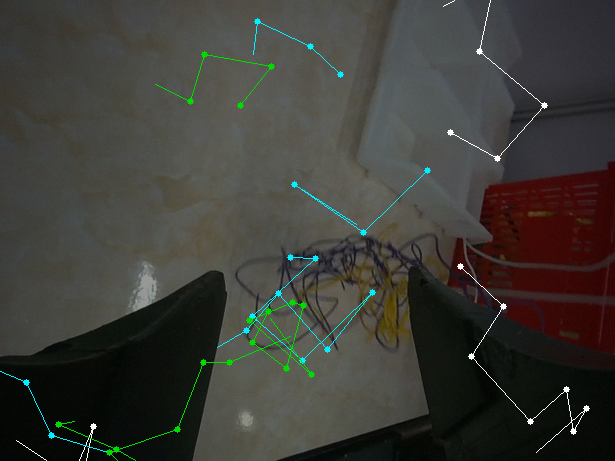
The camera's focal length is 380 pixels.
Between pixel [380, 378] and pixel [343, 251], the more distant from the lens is pixel [380, 378].
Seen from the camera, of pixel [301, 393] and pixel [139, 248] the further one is pixel [301, 393].
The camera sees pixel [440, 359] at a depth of 11 centimetres.
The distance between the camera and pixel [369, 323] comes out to 51 centimetres.
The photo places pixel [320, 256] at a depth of 43 centimetres.
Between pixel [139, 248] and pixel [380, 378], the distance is 40 centimetres.
